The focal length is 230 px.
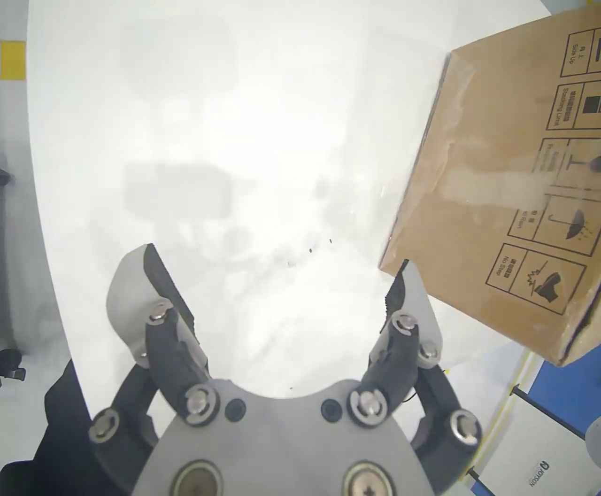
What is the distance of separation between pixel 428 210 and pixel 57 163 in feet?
0.947

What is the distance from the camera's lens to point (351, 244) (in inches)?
9.19

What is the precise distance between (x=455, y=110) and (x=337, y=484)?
0.271 meters

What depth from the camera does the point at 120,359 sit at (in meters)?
0.181

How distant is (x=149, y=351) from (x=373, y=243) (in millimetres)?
226

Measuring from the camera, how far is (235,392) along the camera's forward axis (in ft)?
0.201

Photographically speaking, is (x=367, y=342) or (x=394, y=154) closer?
(x=394, y=154)

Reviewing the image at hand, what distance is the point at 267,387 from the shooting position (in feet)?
0.835

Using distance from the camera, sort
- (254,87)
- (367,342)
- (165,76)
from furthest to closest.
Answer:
(367,342) → (254,87) → (165,76)

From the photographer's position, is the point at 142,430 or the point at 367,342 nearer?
the point at 142,430

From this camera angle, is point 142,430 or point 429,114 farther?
point 429,114

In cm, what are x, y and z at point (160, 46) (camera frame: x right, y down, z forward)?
(-7.9, -12.8, 13.0)

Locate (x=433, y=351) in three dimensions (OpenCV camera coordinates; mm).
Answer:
(53, 36, 79)

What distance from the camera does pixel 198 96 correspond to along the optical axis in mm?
147

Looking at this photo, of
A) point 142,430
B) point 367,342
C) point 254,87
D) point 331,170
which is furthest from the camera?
point 367,342

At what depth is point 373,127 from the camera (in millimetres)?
202

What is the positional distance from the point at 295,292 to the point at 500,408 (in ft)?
12.071

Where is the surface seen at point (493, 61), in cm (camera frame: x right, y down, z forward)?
(16.8, -15.5, 16.2)

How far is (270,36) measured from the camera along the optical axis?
0.151 m

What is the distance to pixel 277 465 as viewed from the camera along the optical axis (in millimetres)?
47

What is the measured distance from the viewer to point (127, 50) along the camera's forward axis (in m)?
0.125

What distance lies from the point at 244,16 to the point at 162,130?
0.095 metres

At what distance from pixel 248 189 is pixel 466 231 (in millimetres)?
180
